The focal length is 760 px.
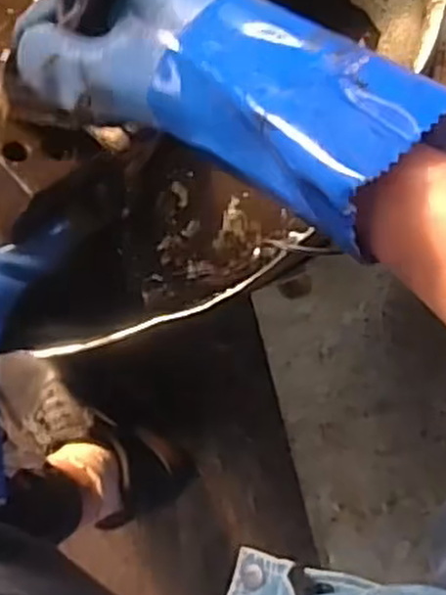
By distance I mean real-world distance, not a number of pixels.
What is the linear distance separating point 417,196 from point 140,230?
30.7 centimetres

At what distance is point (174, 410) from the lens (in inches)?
35.63

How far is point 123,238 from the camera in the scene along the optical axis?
22.74 inches

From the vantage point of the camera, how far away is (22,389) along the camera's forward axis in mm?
892

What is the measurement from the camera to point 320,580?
510 millimetres

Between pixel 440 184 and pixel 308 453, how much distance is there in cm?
62.3

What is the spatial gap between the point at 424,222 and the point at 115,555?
2.471 feet

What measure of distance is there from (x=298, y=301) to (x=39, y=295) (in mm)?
364

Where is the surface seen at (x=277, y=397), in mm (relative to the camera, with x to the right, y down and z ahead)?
(65, 112, 886)

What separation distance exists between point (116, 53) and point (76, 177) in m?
0.230

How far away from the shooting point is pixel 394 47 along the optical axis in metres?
0.531

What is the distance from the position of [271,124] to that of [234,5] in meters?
0.072

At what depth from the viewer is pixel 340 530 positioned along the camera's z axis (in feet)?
2.911

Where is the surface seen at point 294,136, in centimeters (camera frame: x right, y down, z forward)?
(2.8, -6.3, 28.8)

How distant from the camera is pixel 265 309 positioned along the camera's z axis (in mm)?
870

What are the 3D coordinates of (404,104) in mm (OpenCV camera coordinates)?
(76, -81, 304)

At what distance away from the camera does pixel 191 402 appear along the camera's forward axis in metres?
0.905

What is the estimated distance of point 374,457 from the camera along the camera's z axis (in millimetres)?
872
